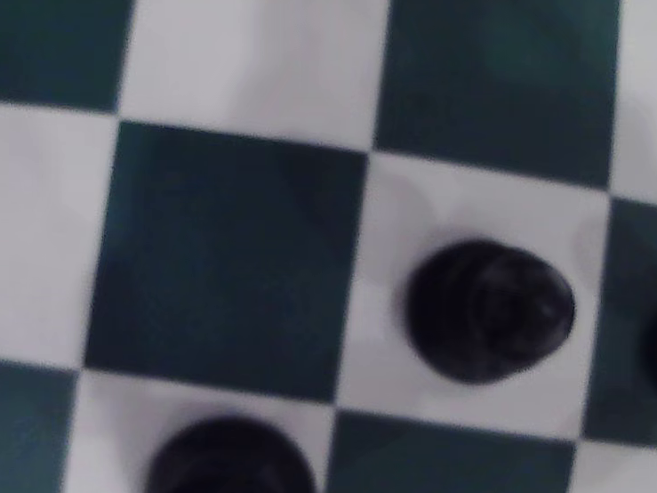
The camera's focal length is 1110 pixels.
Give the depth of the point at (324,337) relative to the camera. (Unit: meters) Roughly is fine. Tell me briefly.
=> 0.16 meters or so.
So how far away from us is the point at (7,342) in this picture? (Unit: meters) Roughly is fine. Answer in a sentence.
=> The point at (7,342) sits about 0.15 meters away.
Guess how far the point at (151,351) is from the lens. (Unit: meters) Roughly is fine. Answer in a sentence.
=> It's 0.16 meters away.
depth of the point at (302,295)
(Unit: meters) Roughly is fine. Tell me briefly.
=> Estimated at 0.16 meters.
